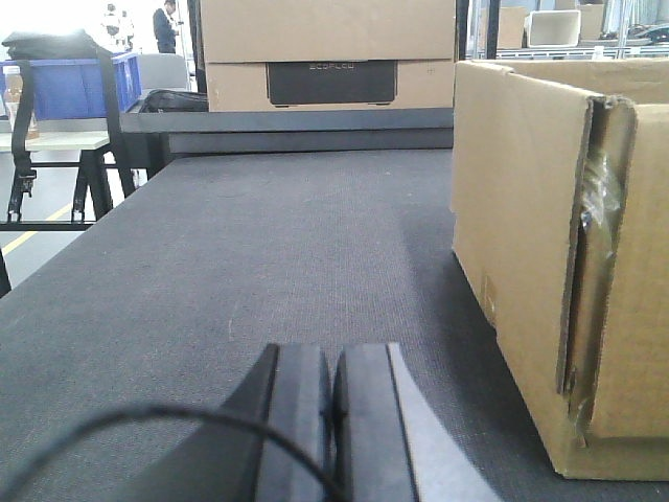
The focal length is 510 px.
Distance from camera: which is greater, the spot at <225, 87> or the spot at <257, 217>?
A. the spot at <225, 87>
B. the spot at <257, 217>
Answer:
A
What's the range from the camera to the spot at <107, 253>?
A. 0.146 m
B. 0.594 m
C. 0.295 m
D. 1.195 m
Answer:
B
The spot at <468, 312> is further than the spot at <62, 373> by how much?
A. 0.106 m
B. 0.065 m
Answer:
B
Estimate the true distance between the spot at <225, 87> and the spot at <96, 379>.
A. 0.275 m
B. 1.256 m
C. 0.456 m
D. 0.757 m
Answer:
D
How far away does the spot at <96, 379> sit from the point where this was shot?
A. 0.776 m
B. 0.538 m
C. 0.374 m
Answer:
C
